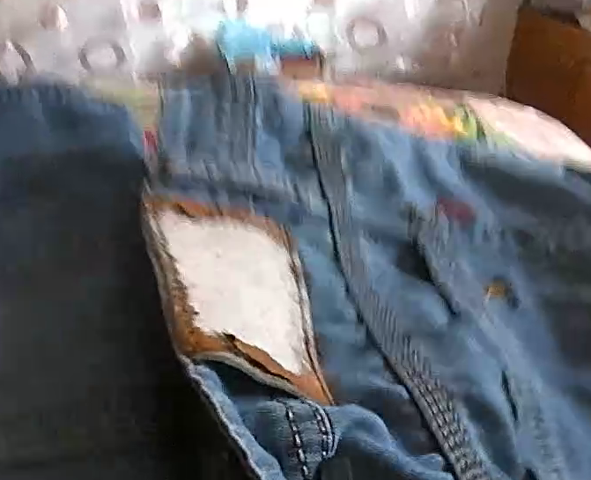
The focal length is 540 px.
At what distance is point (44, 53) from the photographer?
5.445 ft

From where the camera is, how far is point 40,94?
0.272m

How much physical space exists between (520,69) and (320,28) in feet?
2.672

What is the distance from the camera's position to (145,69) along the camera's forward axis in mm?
1779

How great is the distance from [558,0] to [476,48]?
1.292ft

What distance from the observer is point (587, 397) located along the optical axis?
0.173 m

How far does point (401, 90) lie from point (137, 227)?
124.8 cm

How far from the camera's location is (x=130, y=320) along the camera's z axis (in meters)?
0.169

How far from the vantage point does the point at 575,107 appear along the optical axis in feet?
5.605

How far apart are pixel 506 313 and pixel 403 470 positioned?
0.343ft

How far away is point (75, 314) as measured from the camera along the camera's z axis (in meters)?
0.165

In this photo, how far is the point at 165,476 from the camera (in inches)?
5.05

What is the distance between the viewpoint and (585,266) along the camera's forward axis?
231mm

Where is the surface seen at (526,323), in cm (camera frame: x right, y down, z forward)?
(9.2, 3.1, 20.1)

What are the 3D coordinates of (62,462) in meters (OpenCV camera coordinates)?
(-0.060, 0.054, 0.120)

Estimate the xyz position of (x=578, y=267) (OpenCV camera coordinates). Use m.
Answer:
(0.132, 0.008, 0.231)

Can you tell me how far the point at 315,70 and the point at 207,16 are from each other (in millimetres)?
427

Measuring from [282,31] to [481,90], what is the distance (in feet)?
2.740
